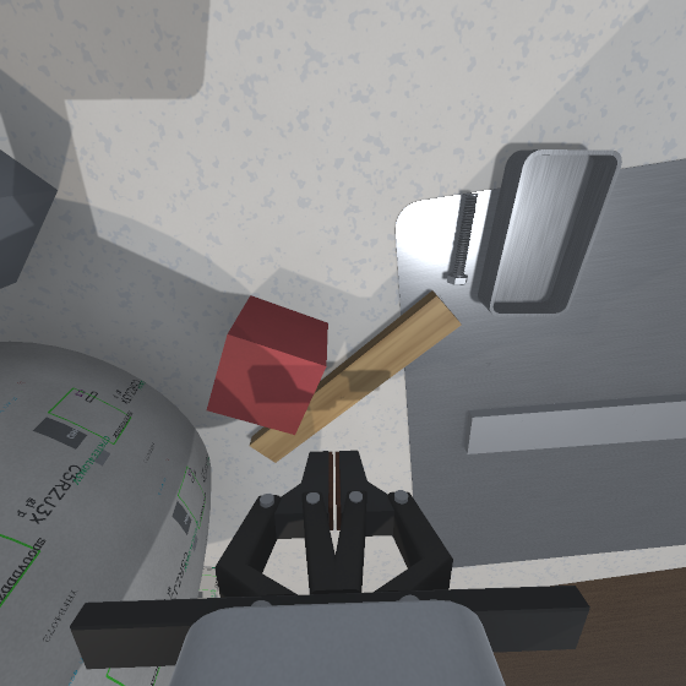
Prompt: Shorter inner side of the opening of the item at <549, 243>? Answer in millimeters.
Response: 32

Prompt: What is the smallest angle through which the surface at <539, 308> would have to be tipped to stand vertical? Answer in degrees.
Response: 3

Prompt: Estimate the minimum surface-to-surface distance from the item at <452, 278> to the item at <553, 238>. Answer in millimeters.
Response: 8

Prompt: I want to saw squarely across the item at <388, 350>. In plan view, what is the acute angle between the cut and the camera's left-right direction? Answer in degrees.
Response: 49

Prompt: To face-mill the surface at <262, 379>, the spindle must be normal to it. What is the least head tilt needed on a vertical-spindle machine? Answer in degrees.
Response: 0

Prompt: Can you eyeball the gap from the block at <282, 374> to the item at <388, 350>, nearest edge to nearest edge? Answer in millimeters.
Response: 5

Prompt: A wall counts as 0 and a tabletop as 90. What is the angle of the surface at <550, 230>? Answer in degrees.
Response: 90

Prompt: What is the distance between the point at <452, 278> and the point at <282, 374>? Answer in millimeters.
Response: 83

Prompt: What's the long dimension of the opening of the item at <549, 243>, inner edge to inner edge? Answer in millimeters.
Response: 60

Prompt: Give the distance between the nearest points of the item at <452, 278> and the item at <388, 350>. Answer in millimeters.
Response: 7

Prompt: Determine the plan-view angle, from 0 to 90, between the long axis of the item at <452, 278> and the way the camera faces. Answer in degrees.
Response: 2

